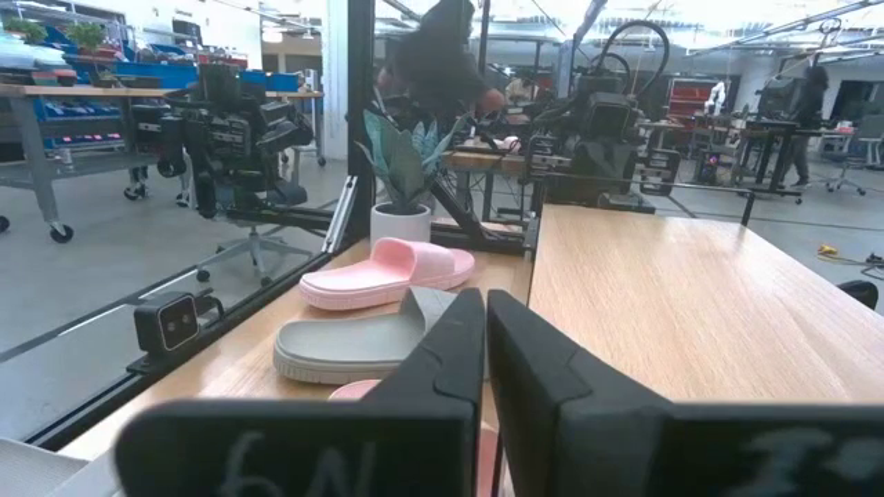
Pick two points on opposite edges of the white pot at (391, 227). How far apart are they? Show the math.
Real span ≈ 9.6 cm
Edge pixels: (370, 225), (430, 225)
Apparent span = 430 - 370 = 60 px
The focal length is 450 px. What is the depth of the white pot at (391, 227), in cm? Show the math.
Depth = focal length · real span / apparent span = 450 · 9.6 / 60 = 72.0 cm
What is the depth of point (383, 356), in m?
0.42
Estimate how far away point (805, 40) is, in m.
4.06
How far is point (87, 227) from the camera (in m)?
3.52
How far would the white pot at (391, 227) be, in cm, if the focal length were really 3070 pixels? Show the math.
Depth = focal length · real span / apparent span = 3070 · 9.6 / 60 = 491.2 cm
